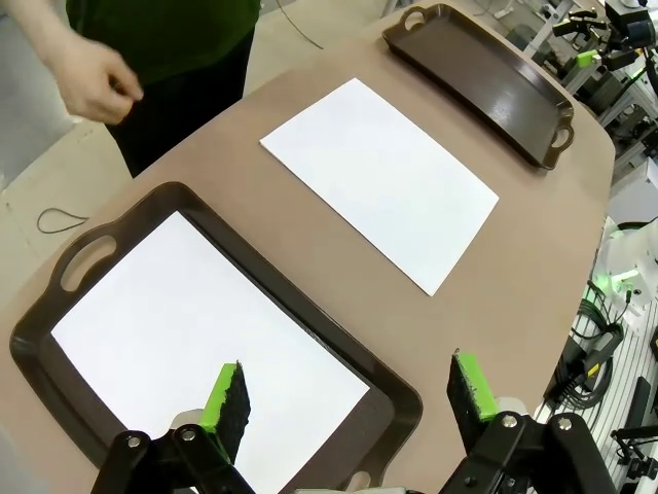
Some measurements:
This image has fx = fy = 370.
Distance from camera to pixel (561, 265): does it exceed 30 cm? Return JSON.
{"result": true}
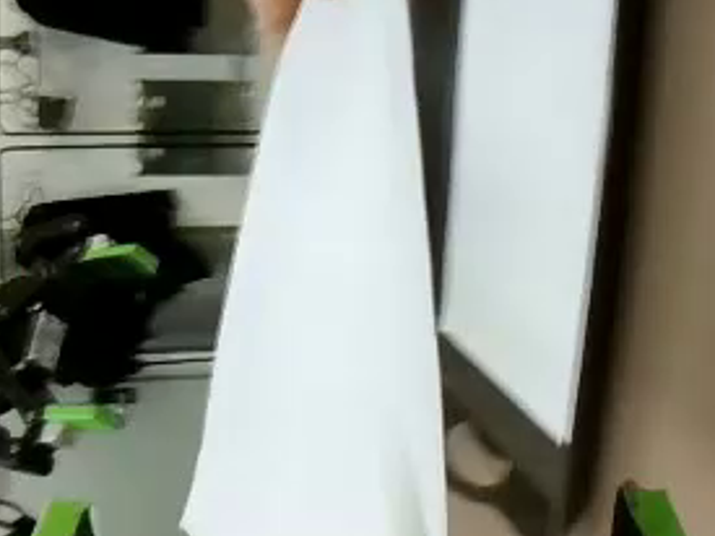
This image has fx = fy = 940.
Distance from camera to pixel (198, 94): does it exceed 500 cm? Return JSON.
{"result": false}
